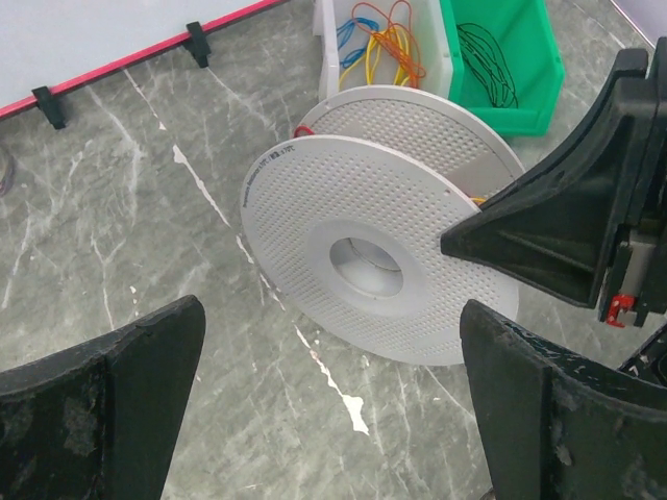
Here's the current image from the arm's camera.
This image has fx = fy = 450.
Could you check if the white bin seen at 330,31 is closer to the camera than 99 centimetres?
yep
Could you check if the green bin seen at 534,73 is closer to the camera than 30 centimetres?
nope
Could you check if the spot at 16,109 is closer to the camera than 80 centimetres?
yep
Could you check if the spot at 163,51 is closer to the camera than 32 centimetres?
nope
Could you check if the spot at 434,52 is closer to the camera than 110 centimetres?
yep
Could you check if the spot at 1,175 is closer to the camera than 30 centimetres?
nope
